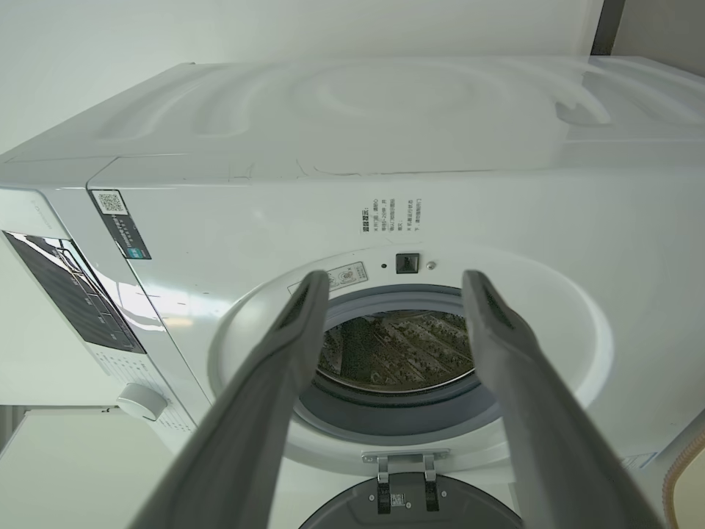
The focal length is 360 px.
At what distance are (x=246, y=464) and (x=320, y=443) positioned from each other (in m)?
0.57

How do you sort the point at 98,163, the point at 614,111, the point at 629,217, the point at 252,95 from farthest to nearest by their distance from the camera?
the point at 252,95
the point at 614,111
the point at 98,163
the point at 629,217

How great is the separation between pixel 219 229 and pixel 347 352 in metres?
0.54

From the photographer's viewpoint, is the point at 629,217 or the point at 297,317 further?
the point at 629,217

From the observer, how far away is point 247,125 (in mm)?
369

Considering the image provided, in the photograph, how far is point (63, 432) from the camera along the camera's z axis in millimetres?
1408

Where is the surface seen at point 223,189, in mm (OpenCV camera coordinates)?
(-95, -56, 279)

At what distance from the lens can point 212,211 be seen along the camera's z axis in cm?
29.1

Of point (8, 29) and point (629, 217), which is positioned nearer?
point (629, 217)

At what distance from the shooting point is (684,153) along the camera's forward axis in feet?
0.86

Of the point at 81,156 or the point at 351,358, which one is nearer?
the point at 81,156

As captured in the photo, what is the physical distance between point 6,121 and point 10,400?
3.953 feet

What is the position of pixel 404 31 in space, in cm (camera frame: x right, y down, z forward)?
(10.2, -46.4, 70.4)

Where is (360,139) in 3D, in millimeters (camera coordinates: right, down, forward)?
(7, -111, 322)

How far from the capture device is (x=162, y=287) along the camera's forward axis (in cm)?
34.7

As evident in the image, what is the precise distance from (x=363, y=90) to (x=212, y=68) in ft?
0.96

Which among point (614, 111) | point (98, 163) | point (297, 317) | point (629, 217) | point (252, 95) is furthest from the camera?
point (252, 95)

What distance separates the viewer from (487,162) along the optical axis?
27.1 cm

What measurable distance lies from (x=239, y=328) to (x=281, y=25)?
60.2 centimetres

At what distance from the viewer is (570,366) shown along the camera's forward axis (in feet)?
1.45

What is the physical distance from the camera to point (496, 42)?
0.70 m

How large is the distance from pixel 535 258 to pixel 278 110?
31.1 cm

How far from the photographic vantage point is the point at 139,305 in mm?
363
